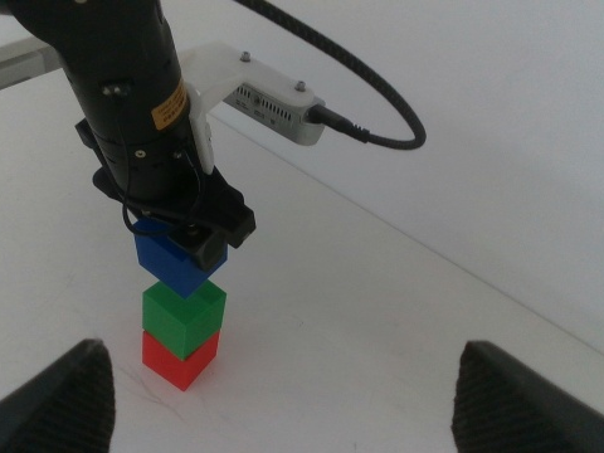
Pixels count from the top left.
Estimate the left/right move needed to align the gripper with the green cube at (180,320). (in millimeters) Left 70 mm
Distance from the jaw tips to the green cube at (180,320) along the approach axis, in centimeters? 29.7 cm
